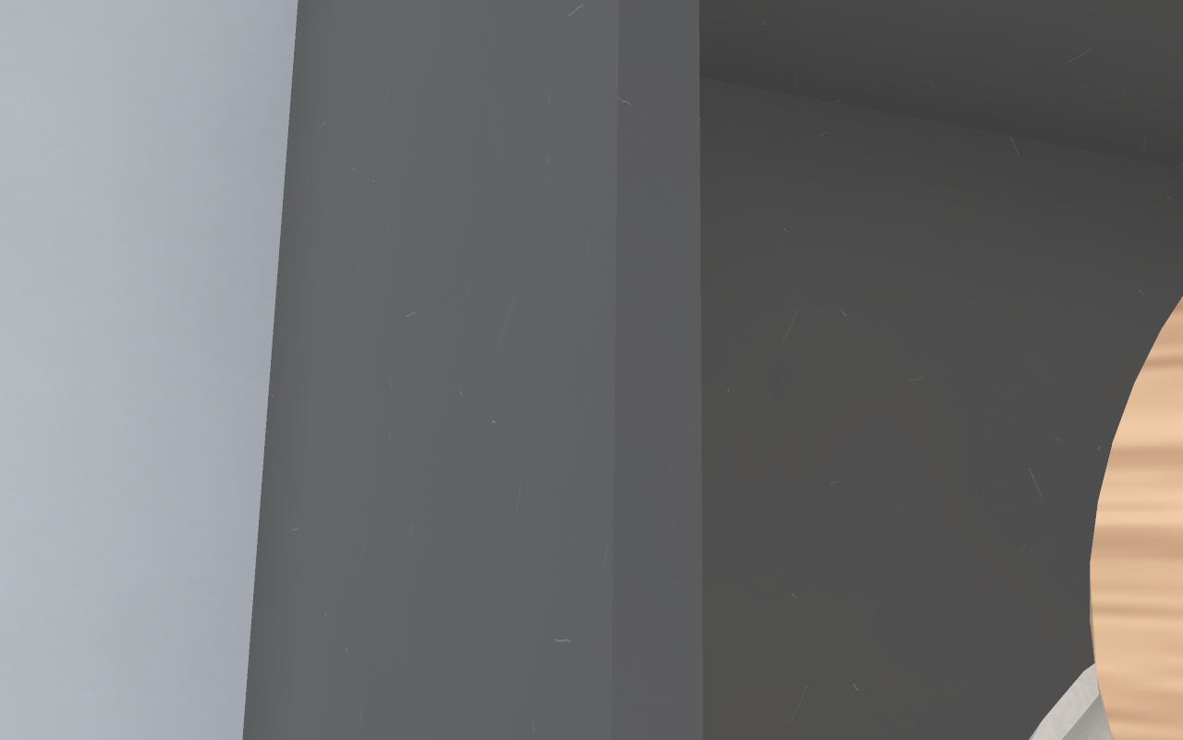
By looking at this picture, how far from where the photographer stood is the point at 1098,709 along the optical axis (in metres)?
0.317

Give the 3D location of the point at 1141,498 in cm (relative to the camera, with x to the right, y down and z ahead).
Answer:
(5.4, 1.2, 26.9)

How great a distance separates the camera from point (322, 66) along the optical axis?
16.05 inches

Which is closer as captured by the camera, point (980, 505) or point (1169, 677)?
point (1169, 677)

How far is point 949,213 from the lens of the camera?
45.9 cm

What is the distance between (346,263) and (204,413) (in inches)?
2.11

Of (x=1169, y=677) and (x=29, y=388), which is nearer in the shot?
(x=1169, y=677)

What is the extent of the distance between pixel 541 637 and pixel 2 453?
17.4 centimetres

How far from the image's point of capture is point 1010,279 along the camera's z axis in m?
0.457

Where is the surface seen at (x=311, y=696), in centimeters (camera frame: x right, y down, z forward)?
(-3.4, 4.0, 33.9)

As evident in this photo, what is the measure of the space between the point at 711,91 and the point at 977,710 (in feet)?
0.364

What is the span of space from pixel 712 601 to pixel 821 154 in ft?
0.278

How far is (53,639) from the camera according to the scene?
383 millimetres

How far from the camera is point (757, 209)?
0.448m

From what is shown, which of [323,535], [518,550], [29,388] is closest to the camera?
[518,550]

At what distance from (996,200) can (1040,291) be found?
0.018 metres

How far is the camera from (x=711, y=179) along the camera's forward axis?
0.448m

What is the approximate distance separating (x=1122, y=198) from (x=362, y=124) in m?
0.161

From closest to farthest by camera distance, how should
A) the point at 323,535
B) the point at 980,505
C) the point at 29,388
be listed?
the point at 323,535
the point at 29,388
the point at 980,505

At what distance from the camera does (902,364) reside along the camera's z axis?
443mm

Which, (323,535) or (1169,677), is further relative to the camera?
(323,535)

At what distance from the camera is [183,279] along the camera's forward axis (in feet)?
1.358

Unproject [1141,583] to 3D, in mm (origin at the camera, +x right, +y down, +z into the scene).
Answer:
(53, 20, 265)
